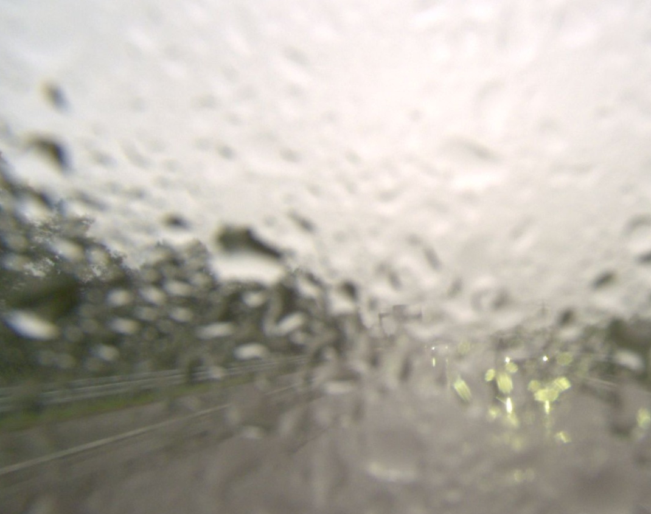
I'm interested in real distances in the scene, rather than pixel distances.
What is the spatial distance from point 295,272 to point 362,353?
12197mm

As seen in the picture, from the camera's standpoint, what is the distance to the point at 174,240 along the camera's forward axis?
52085 millimetres

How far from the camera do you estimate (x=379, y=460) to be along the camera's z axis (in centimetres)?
730

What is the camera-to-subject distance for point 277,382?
25.5 m

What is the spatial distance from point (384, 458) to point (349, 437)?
1.83 m

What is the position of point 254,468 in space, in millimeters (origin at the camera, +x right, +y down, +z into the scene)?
(-918, 2891, 7520)

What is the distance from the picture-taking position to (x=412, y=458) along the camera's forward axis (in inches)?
269

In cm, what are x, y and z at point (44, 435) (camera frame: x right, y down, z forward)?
(-574, 386, 1260)

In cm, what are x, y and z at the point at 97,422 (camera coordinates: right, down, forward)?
(-549, 422, 1470)

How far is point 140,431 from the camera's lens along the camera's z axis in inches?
478

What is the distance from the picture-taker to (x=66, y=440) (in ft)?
38.8

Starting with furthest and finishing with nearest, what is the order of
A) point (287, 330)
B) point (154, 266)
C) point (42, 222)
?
point (287, 330) → point (154, 266) → point (42, 222)

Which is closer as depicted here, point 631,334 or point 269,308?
point 631,334

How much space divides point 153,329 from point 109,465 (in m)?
43.3

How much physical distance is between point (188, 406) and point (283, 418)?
5.25 metres

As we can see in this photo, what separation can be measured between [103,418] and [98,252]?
27823 mm

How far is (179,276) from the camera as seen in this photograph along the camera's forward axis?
51322 mm

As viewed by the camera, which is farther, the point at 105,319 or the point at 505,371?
the point at 105,319

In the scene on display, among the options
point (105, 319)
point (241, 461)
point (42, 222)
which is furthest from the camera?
point (105, 319)

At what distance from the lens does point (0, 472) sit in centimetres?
863

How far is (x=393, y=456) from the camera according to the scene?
22.4ft

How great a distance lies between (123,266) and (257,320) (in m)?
23.7

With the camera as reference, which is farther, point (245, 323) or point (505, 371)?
point (245, 323)
